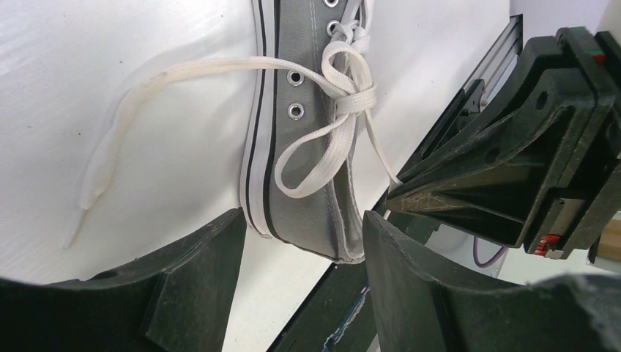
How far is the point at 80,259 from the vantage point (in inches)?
5.61

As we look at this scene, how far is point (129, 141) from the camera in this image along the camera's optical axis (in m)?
0.15

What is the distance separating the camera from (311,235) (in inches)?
6.95

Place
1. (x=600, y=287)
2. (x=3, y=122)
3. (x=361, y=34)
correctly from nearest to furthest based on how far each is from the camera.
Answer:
(x=600, y=287) < (x=3, y=122) < (x=361, y=34)

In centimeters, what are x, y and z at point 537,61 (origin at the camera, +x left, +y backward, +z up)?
(-10.0, -14.2, 5.3)

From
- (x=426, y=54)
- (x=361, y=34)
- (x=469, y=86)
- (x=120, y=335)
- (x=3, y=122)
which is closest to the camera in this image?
(x=120, y=335)

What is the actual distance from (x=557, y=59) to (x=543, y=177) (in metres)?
0.05

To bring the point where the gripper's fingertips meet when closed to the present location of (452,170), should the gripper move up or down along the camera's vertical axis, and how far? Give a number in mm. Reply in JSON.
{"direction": "up", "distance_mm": 22}

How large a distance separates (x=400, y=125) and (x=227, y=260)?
25.9 centimetres

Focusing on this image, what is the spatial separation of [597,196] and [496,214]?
0.05 metres

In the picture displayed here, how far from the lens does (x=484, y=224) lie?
18.8 cm

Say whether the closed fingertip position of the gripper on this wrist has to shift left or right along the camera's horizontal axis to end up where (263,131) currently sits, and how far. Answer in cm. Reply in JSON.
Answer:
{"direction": "left", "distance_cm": 2.4}

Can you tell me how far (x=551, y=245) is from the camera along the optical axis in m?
0.17

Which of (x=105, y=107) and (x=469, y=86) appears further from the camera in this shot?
(x=469, y=86)

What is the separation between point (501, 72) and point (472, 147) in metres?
0.47

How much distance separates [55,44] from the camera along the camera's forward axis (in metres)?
0.12

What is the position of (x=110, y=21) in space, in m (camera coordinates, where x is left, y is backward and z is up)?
(0.089, -0.137, 0.069)

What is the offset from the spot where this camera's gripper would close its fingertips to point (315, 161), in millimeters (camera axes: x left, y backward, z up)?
(-5, -16, 26)

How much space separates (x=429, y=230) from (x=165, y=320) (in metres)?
0.40

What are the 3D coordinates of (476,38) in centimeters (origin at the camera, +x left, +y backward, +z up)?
(-22.6, -44.1, 19.8)

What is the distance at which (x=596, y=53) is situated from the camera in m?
0.13

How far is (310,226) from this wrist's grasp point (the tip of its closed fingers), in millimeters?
27

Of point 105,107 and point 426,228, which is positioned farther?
point 426,228

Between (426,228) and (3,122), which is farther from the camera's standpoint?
(426,228)

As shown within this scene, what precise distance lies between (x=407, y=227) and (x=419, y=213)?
7.01 inches

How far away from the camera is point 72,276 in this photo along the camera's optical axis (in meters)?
0.14

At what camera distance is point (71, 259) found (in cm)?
14.0
